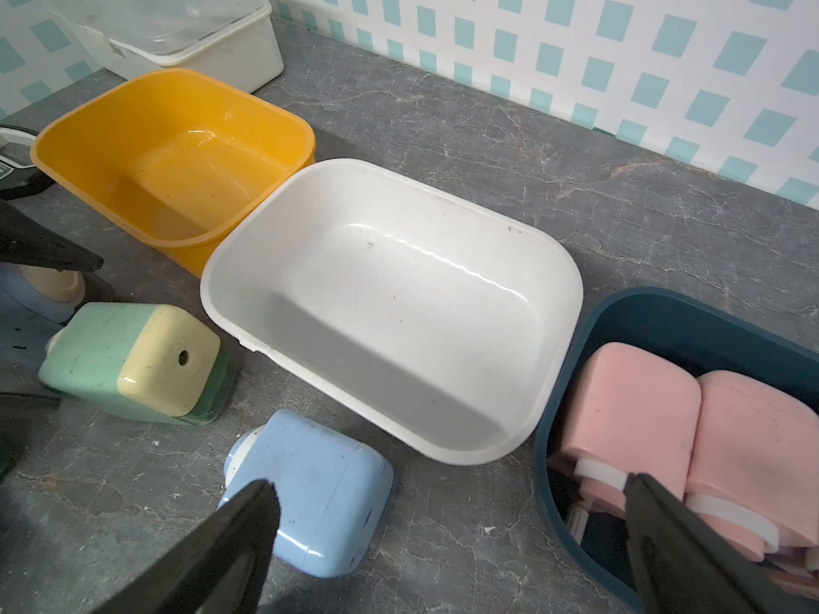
How far in the gripper's pointing direction does the dark blue storage box @ (661, 310) lie beyond the fingertips in inches?
approximately 5.9 inches

How far do the fingertips need to slide left or right to match up with the dark blue storage box @ (661, 310) in inches?
5.6 inches to the right

